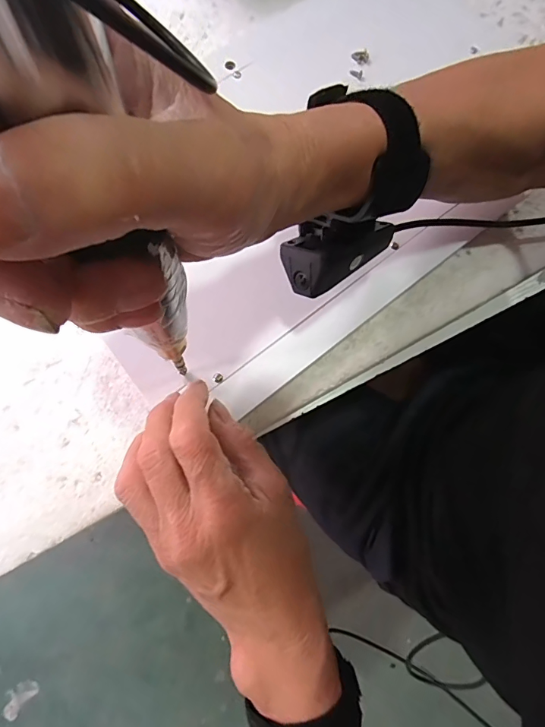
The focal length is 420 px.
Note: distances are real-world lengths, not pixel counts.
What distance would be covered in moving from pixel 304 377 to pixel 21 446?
0.198 meters

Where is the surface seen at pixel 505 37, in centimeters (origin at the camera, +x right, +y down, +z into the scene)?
(22.1, -31.1, 39.6)

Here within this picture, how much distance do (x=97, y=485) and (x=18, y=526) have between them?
0.053 m

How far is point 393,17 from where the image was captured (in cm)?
37.9

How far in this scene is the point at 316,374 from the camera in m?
0.307

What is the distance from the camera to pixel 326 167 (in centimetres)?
16.1

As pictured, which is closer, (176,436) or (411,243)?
(176,436)

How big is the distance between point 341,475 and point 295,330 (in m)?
0.241

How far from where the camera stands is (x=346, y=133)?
16.5cm

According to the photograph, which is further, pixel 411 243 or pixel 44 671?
pixel 44 671

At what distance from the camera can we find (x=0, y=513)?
274 millimetres

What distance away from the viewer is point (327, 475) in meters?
0.491

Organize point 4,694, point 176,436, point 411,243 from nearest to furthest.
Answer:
point 176,436, point 411,243, point 4,694

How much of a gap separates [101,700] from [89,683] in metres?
0.047

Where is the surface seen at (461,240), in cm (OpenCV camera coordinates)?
(14.4, -9.5, 32.3)

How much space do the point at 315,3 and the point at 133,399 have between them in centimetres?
39.6

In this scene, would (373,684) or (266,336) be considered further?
(373,684)

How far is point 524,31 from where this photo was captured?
39.4 cm

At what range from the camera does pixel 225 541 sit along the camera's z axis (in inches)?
8.56

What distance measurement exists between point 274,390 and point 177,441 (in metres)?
0.093

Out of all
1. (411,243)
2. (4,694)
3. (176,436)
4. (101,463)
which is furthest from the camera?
(4,694)

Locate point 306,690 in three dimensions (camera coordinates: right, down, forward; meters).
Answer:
(0.018, 0.179, 0.240)

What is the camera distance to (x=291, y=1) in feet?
1.263
